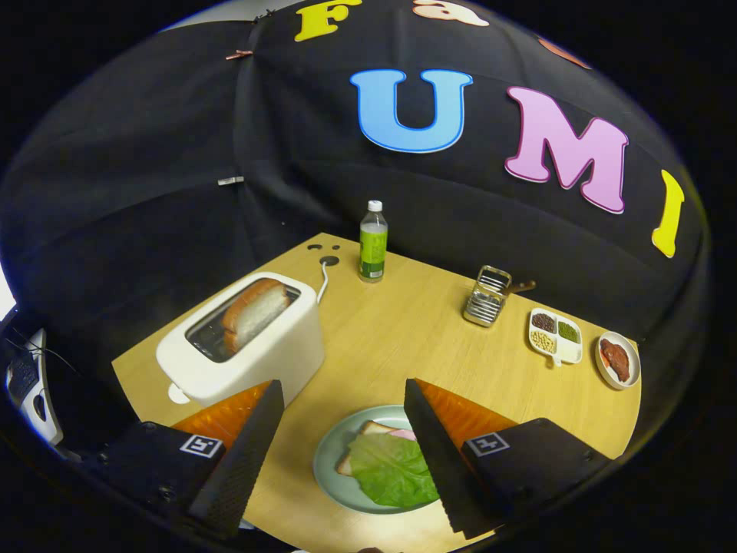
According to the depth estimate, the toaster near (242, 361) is 201 mm from the camera.
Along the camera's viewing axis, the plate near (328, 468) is 214 mm out.
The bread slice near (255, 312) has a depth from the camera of 229 mm.
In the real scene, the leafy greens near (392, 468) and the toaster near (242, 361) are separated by 228 mm, point to point.
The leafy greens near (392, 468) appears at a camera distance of 212 mm.
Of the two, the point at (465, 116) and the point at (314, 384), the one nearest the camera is the point at (314, 384).
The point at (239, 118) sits 637 mm from the camera.
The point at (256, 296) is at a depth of 225 mm.
